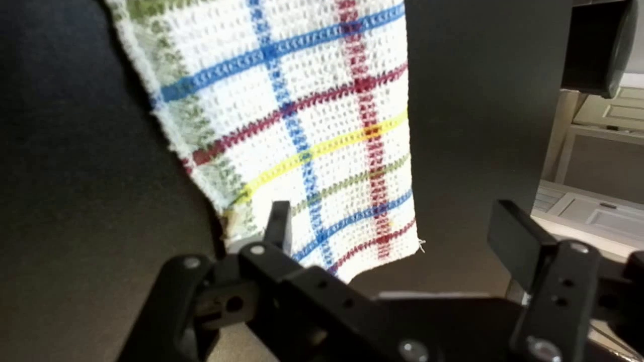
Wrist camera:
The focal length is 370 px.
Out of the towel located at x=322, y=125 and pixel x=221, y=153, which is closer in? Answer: pixel x=221, y=153
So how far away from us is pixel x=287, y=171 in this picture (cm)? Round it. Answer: 19
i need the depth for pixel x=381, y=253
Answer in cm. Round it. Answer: 25
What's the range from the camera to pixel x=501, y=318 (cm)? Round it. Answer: 9
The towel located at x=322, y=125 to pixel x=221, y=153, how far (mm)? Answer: 56
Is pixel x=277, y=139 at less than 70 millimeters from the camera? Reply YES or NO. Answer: NO
